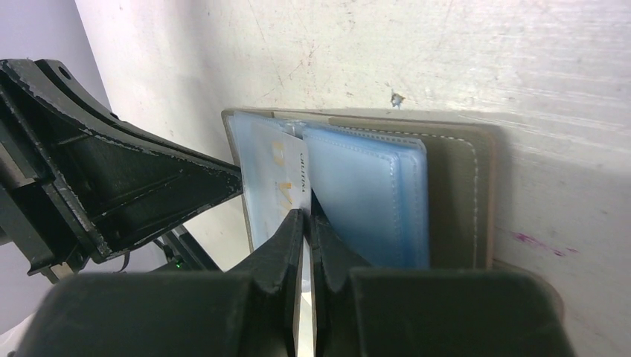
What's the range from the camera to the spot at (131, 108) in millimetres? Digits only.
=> 401
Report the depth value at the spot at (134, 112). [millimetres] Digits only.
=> 396
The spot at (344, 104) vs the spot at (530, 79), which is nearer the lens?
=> spot at (530, 79)
